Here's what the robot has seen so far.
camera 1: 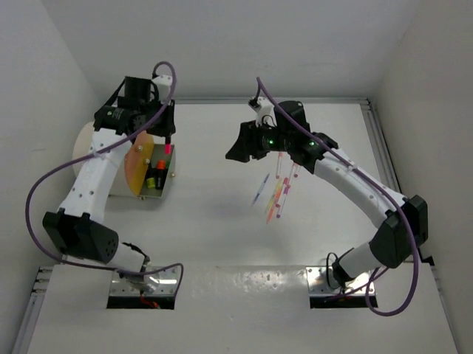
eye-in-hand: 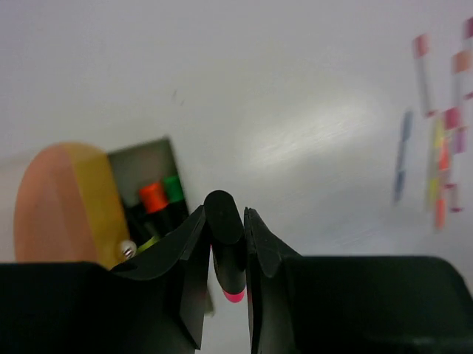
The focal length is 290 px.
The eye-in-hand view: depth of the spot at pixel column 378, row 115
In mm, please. 438mm
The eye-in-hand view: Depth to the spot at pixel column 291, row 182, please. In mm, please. 433mm
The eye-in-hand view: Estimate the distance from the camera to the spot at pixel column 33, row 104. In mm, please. 406mm
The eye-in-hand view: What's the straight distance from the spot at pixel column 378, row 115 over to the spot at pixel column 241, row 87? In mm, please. 212mm
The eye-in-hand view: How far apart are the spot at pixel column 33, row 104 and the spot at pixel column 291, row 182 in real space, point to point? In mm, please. 385mm
